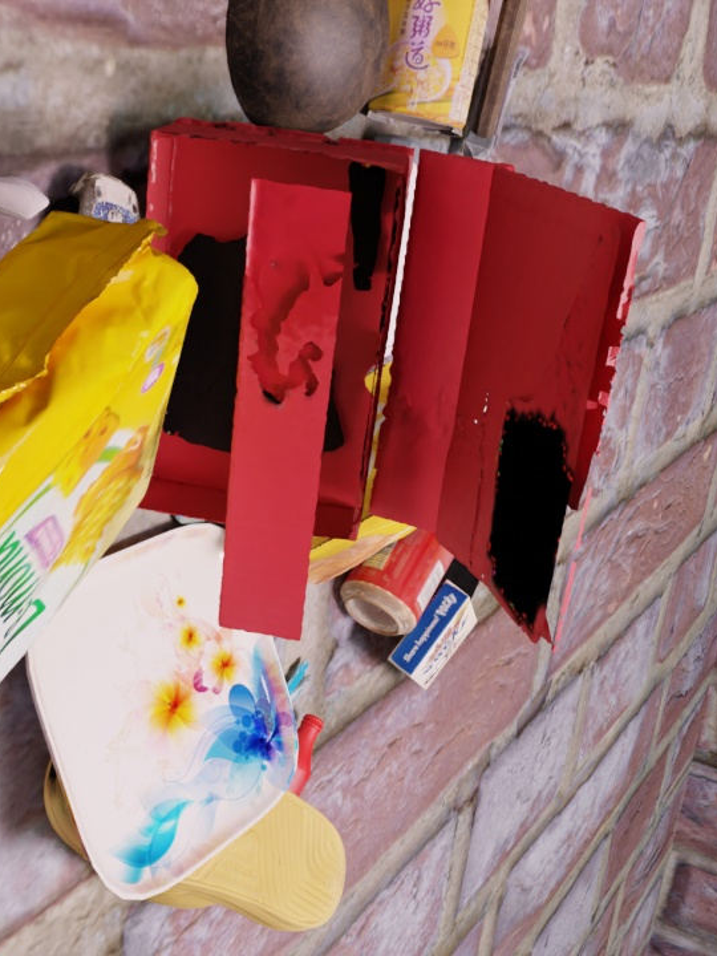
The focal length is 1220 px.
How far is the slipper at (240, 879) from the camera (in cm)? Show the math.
Opposite edges: (49, 820), (344, 858)
Actual size across the view ≈ 18.9 cm
Size in pixels = √((344 − 49)² + (858 − 820)²) = 297 px
Distance = focal length × actual size / size in pixels = 1220 × 18.9 / 297 = 77.6 cm
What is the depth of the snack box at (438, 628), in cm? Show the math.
Opposite edges: (466, 592), (405, 674)
Actual size across the view ≈ 8.8 cm
Size in pixels = √((466 − 405)² + (674 − 592)²) = 102 px
Distance = focal length × actual size / size in pixels = 1220 × 8.8 / 102 = 105.3 cm
